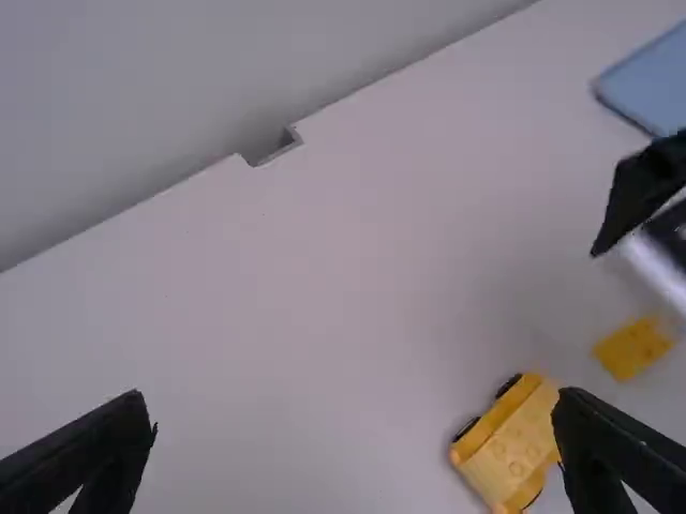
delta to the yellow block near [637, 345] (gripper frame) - Right: 0.238m; down: 0.143m; forward: 0.210m.
